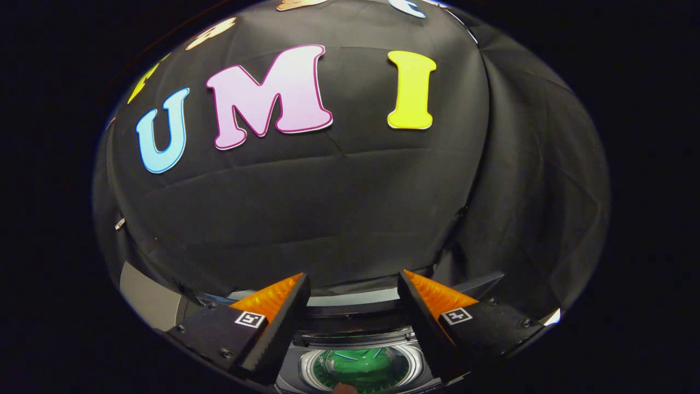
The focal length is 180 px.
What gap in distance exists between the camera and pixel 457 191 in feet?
2.118

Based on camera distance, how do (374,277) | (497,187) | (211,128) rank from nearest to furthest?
1. (211,128)
2. (497,187)
3. (374,277)

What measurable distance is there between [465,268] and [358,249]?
0.548 meters

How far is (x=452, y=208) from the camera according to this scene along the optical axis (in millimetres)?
687

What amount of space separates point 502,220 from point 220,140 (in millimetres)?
1030

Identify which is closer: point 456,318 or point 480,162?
point 456,318

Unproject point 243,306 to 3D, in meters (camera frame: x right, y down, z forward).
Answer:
(-0.071, 0.076, 0.081)

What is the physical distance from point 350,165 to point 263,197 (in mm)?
304

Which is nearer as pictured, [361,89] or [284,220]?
[361,89]

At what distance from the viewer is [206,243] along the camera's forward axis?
0.576 meters

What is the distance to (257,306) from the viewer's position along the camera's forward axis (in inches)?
3.38

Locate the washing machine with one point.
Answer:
(350,336)

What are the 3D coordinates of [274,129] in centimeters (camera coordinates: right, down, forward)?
(-22.3, -24.1, 43.0)

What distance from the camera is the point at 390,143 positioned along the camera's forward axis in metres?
0.513

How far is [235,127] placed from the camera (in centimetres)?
39.5

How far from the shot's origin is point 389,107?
448mm

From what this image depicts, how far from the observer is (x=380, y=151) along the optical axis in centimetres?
52.2

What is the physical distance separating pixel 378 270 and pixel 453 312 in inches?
31.57
